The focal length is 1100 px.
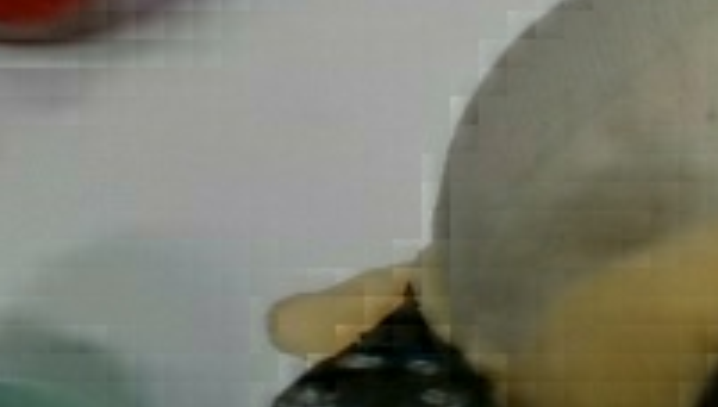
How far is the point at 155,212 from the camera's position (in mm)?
524

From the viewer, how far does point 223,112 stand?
0.522 meters

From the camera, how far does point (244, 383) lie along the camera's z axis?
52.4 centimetres

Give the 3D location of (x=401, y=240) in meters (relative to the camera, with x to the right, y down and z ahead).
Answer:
(0.020, 0.018, 0.529)

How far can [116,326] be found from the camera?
1.715 ft

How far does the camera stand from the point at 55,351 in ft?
1.713

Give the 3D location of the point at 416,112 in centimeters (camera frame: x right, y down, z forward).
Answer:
(2.8, -4.4, 53.1)

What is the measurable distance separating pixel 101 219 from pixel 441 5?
193mm

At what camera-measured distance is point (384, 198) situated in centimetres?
53.1

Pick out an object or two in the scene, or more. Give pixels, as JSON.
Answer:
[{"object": "half-peeled banana", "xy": [616, 244]}]

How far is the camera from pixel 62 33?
512 mm

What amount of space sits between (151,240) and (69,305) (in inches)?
1.92

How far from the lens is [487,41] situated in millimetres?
531

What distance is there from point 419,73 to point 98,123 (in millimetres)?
156

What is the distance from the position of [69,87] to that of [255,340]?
0.492ft
